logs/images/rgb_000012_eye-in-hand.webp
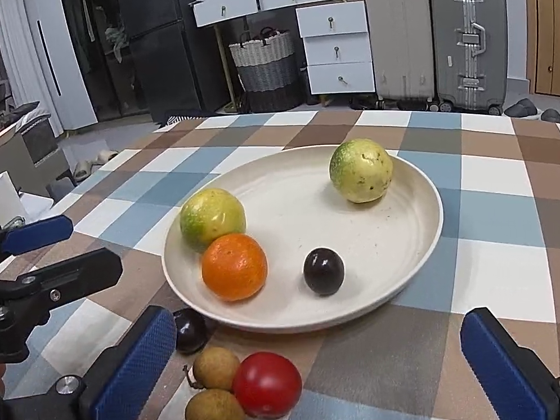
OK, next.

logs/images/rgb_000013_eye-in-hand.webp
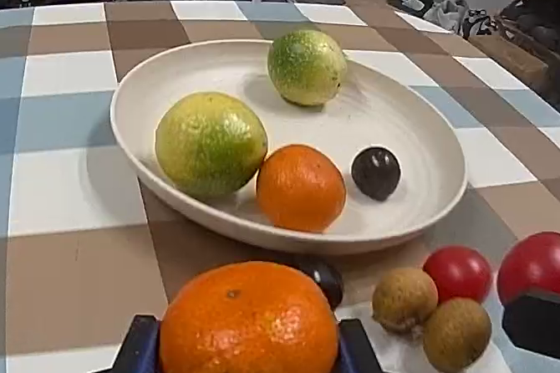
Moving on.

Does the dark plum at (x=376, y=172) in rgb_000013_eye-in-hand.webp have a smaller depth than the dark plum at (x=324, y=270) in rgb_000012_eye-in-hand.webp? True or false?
false
